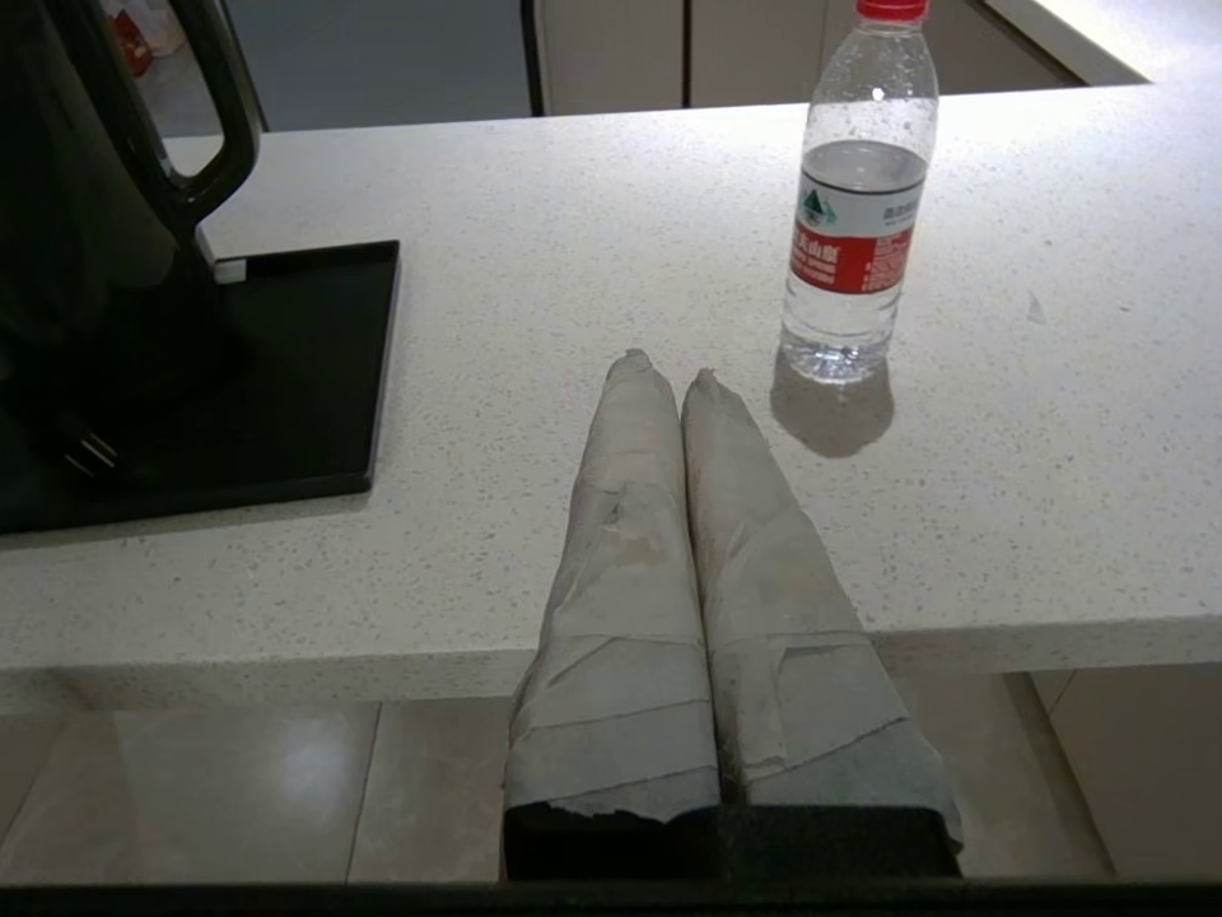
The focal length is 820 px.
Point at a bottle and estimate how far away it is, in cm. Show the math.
Position in the image: (857, 217)
Edges: (796, 193), (918, 208)
Span in pixels = sqrt((918 - 796)^2 + (208 - 193)^2) = 123 px
True span: about 5.8 cm
Distance from the camera = focal length * true span / span in pixels = 820 * 5.8 / 123 = 38.7 cm
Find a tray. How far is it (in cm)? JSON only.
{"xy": [323, 371], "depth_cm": 49.2}
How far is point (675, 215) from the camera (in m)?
0.607
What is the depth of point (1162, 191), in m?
0.599
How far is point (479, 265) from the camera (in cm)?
57.4
